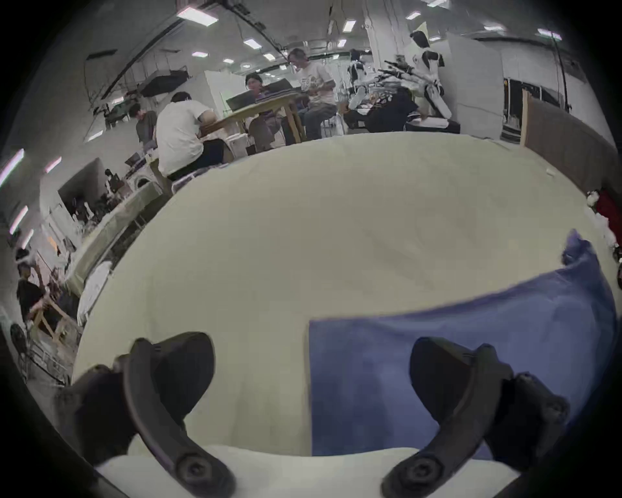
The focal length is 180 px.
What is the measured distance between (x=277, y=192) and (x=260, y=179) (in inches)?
5.57

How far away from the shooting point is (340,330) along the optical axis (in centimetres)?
16.1

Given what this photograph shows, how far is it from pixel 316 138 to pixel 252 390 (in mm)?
1934

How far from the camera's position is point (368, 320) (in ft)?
0.533

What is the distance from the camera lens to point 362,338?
0.496ft

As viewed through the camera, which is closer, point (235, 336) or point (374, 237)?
point (235, 336)

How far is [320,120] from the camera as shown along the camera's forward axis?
5.020 ft

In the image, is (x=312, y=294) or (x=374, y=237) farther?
(x=374, y=237)

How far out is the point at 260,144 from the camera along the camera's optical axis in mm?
1851

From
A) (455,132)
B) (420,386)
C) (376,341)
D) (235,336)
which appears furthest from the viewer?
(455,132)

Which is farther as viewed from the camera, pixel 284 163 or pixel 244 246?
pixel 284 163

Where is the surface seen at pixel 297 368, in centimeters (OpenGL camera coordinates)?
(-1.2, -10.8, -14.5)

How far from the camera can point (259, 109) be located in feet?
3.762

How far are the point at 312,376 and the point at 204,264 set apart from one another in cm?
25.0

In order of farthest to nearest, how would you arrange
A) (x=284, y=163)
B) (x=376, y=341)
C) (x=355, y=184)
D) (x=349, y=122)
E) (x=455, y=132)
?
(x=349, y=122) > (x=455, y=132) > (x=284, y=163) > (x=355, y=184) > (x=376, y=341)

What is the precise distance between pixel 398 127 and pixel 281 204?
217.0 centimetres

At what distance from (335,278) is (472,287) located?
0.163 metres

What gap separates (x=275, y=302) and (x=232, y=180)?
529 mm

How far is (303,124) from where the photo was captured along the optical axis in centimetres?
156.1

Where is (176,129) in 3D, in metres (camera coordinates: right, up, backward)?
(-1.012, 0.899, -0.938)

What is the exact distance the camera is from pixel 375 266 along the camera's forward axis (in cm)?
20.6

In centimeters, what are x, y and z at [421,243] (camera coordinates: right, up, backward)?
(14.3, 0.8, -21.2)

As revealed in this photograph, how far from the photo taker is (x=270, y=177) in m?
0.489
